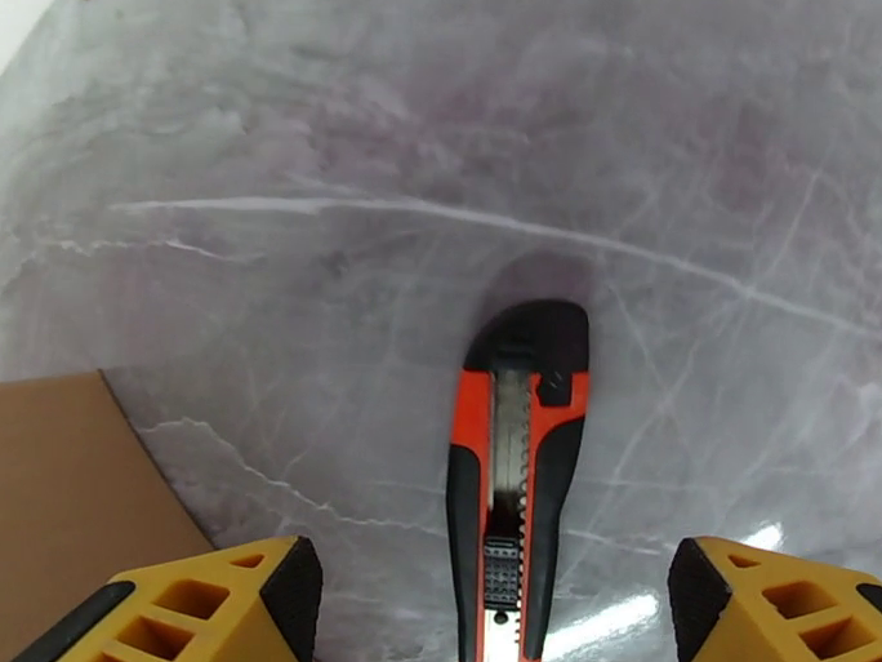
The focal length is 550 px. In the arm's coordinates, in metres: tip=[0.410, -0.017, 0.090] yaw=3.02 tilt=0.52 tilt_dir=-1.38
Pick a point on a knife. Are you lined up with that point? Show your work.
Knife: pixel (516, 481)
Going straight down, the gripper lands at: (539, 466)
Error right in the image ≈ -0.008 m
Error up in the image ≈ -0.008 m
Image right, in the arm's axes = (cos(yaw), sin(yaw)) = (cos(3.02), sin(3.02)) = (-0.993, 0.121)
Image up, in the arm's axes = (-sin(yaw), cos(yaw)) = (-0.121, -0.993)
Move = error right × image right + error up × image up = -0.008 × (-0.993, 0.121) + (-0.008) × (-0.121, -0.993) = (0.009, 0.007) m
Goal = tip + move = (0.410, -0.017) + (0.009, 0.007) = (0.419, -0.010) m
Length of the move = √(0.009² + 0.007²) = 0.011 m
Lined up (within 0.02 m)? 0.011 < 0.02, so yes
